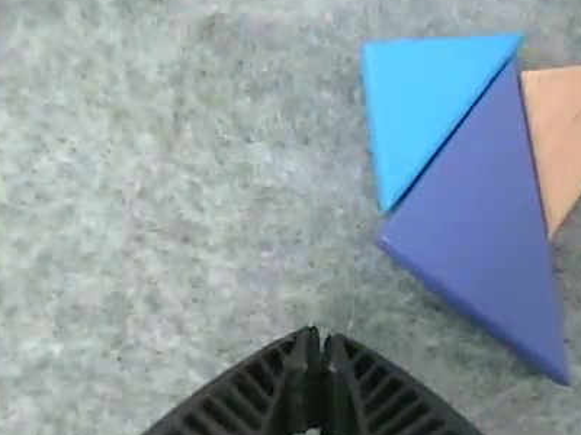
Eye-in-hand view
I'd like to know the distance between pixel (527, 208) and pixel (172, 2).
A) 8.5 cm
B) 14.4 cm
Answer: A) 8.5 cm
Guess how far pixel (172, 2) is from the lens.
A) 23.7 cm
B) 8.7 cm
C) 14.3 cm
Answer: C) 14.3 cm
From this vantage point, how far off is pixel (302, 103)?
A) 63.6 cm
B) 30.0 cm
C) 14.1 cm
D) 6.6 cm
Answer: C) 14.1 cm
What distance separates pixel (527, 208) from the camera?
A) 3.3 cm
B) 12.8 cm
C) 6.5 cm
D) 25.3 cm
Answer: B) 12.8 cm
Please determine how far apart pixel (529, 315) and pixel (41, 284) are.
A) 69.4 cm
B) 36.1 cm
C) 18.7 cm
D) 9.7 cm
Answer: D) 9.7 cm
